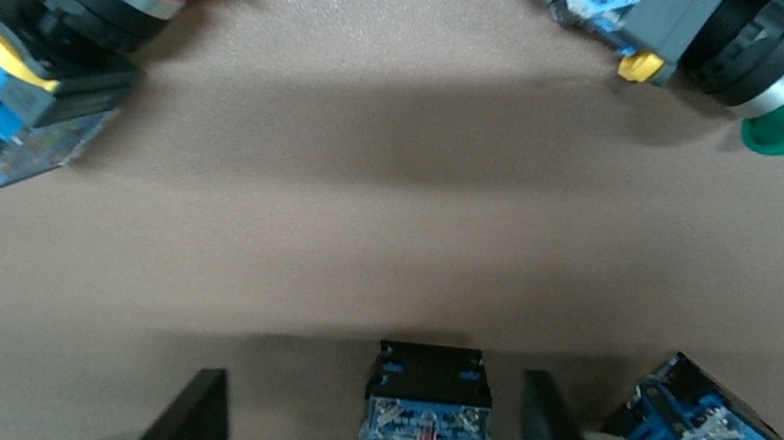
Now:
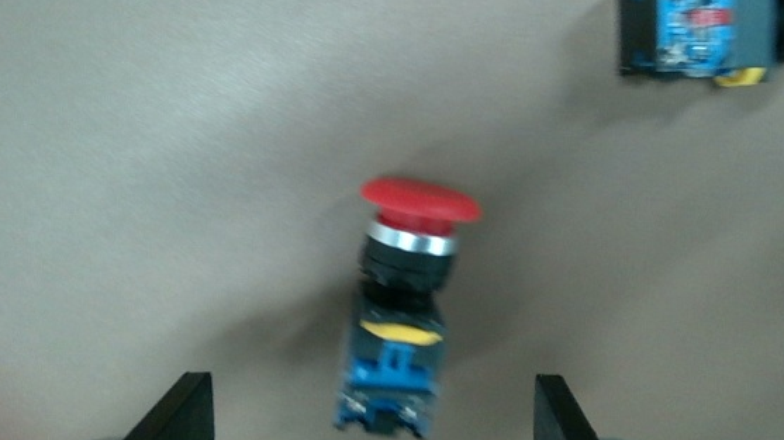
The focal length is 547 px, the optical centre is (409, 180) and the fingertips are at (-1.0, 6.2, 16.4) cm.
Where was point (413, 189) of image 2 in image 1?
out of view
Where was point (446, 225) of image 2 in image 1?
out of view
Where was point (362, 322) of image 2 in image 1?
out of view
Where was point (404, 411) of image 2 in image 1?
out of view
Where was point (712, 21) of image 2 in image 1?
out of view
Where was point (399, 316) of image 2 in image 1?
[14, 32]
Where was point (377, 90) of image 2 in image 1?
out of view
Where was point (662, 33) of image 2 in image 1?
out of view
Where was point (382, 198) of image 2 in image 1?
out of view
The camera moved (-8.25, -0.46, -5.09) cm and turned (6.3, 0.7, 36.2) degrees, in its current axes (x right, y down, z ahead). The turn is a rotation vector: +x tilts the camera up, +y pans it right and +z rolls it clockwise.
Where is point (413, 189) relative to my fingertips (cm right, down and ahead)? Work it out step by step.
In image 1: out of view, so can't triangulate
Estimated depth ≈ 17.2 cm
Right of the camera = (x - centre x) × depth / focal length = (413 - 409) × 17.2 / 547 = 0.1 cm
Down from the camera = (y - centre y) × depth / focal length = (189 - 180) × 17.2 / 547 = 0.3 cm
From the fingertips = (right, down, depth) - fingertips = (0.1, 0.3, 17.2) - (-1.0, 6.2, 16.4) = (1.1, -5.9, 0.8) cm
Would closing now pinch that exact spot? no
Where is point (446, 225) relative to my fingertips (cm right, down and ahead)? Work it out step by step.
In image 1: out of view, so can't triangulate
Estimated depth ≈ 17.1 cm
Right of the camera = (x - centre x) × depth / focal length = (446 - 409) × 17.1 / 547 = 1.2 cm
Down from the camera = (y - centre y) × depth / focal length = (225 - 180) × 17.1 / 547 = 1.4 cm
From the fingertips = (right, down, depth) - fingertips = (1.2, 1.4, 17.1) - (-1.0, 6.2, 16.4) = (2.2, -4.8, 0.7) cm
Would closing now pinch that exact spot? no
